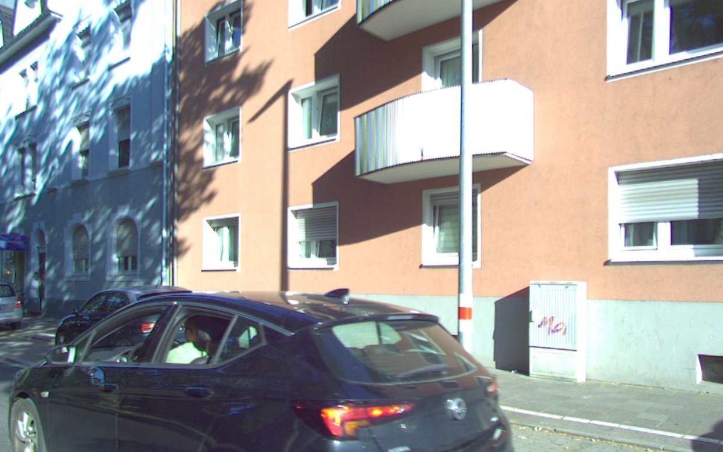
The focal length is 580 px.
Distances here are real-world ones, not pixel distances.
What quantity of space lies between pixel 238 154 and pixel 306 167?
258 centimetres

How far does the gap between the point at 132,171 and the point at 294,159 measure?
7.64m

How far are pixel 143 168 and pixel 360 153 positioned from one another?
993 cm

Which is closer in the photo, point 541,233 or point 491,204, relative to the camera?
point 541,233

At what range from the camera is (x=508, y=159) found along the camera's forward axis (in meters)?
9.30

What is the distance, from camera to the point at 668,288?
7945 millimetres

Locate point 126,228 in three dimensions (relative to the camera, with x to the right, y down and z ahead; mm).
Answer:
(-7700, 74, 18867)

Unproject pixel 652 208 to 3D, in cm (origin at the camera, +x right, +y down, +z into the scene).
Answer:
(411, -22, 831)

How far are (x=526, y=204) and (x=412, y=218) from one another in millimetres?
2247

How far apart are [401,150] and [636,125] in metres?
3.45

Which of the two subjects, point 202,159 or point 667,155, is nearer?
point 667,155

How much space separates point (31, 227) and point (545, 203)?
22052mm

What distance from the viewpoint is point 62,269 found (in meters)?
21.5

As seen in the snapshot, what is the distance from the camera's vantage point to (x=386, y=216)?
11.3 meters

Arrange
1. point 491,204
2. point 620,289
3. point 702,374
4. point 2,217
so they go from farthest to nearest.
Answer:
point 2,217 > point 491,204 > point 620,289 > point 702,374

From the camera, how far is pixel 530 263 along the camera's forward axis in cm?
930

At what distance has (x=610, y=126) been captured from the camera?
8648 millimetres

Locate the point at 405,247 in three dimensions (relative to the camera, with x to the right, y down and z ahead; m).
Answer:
(0.83, 0.39, 10.91)

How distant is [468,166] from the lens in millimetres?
9796

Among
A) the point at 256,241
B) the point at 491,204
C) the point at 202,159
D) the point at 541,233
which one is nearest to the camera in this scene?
the point at 541,233

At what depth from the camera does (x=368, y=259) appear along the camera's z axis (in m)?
11.5

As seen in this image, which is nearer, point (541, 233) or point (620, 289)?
point (620, 289)

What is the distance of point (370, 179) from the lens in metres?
11.0
